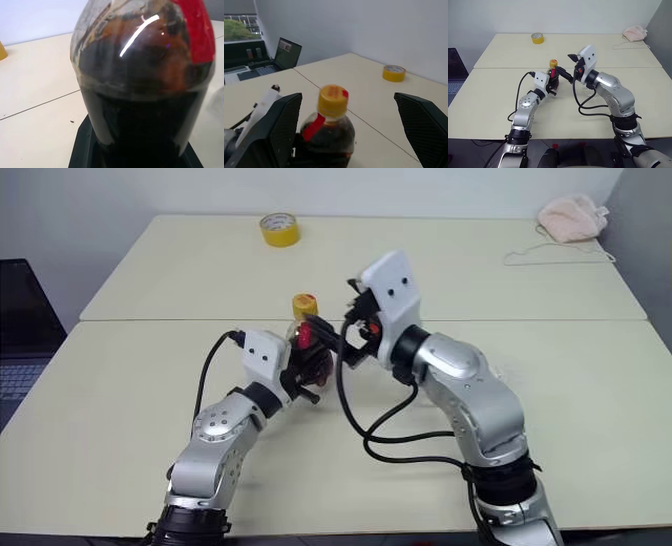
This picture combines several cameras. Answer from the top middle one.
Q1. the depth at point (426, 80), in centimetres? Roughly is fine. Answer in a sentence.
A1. Point (426, 80) lies at roughly 54 cm from the camera.

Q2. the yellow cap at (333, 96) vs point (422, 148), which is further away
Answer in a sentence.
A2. Of the yellow cap at (333, 96) and point (422, 148), the one with the larger depth is the yellow cap at (333, 96).

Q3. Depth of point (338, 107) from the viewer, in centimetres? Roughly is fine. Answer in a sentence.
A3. The estimated depth of point (338, 107) from the camera is 11 cm.

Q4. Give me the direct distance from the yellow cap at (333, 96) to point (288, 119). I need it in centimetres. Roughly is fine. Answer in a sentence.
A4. The direct distance between the yellow cap at (333, 96) and point (288, 119) works out to 4 cm.

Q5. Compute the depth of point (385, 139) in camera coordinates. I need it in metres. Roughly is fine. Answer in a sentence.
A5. From where the picture was taken, point (385, 139) is about 0.30 m away.

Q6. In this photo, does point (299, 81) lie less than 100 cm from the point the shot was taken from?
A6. yes

